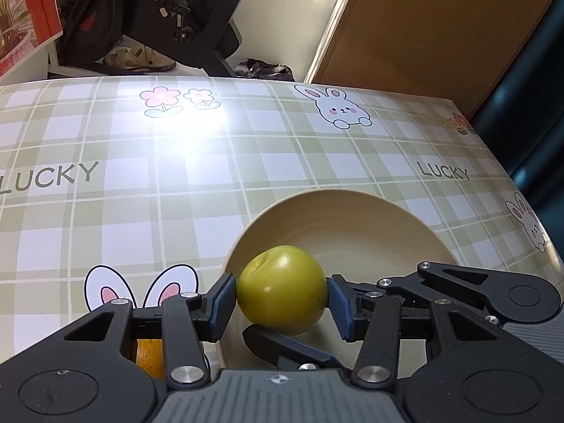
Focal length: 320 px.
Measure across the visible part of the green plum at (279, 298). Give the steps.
Real size ≈ 4.3 cm
Edge pixels: (267, 329), (299, 248)
Apparent size = √((299 - 267)² + (329 - 248)²) = 87 px
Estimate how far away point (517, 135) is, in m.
0.447
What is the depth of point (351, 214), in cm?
23.2
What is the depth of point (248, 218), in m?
0.227
